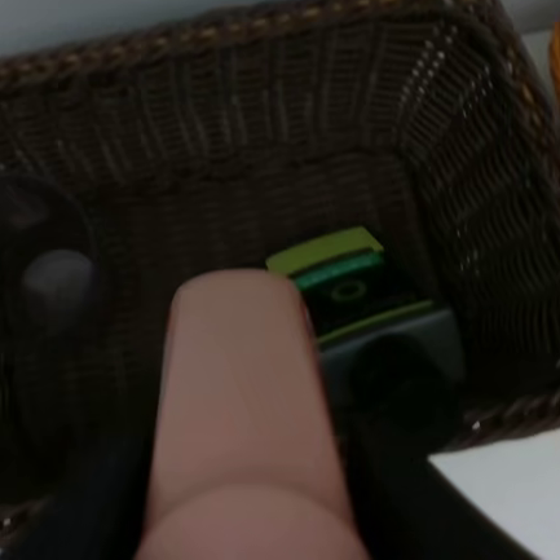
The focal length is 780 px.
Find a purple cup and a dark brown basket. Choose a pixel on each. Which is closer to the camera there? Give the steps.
Purple cup: at (10, 263), depth: about 44.3 cm
Dark brown basket: at (534, 107), depth: about 34.8 cm
Comparison: 34.8 < 44.3
Closer: dark brown basket
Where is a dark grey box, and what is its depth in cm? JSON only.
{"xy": [380, 326], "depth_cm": 35.2}
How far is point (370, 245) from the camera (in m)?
0.394
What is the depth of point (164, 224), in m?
0.451
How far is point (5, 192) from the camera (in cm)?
41.8
